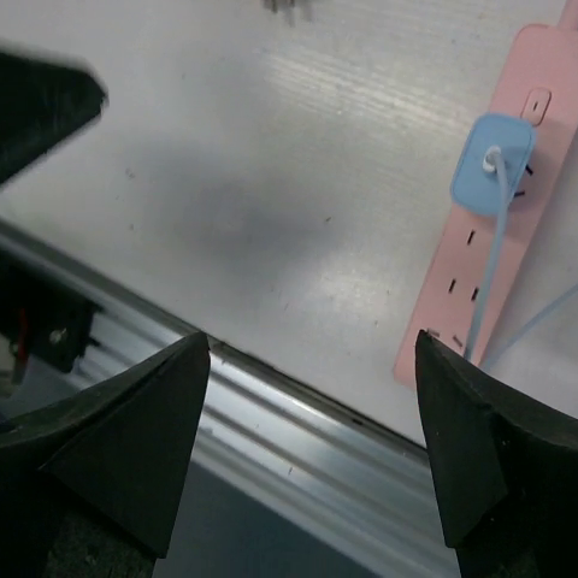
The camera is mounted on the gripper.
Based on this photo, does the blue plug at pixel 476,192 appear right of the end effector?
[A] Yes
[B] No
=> A
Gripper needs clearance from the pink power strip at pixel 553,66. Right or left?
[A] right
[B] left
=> B
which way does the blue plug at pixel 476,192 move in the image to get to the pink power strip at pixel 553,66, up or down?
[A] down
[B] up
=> B
